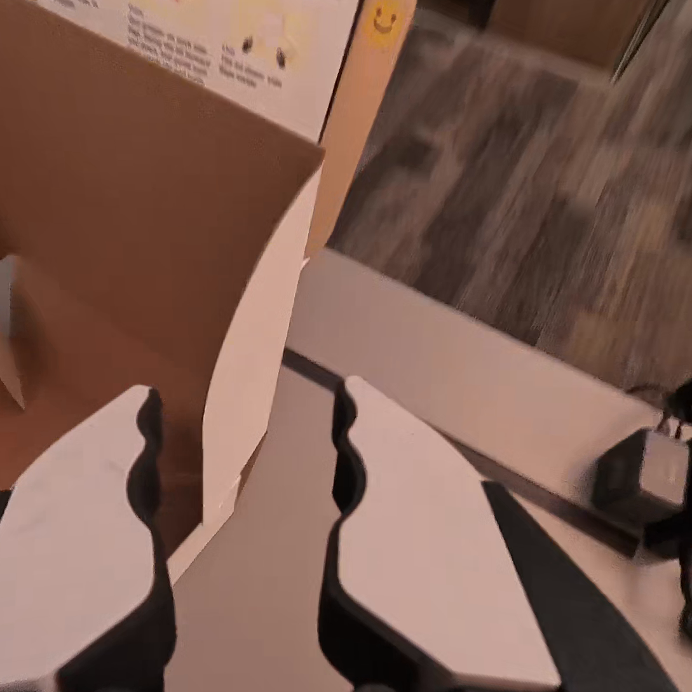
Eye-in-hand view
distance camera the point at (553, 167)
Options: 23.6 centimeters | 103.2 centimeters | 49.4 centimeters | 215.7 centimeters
215.7 centimeters

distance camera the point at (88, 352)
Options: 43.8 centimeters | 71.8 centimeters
43.8 centimeters

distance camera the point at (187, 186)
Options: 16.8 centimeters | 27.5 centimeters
27.5 centimeters

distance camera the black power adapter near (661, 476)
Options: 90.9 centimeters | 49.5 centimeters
49.5 centimeters

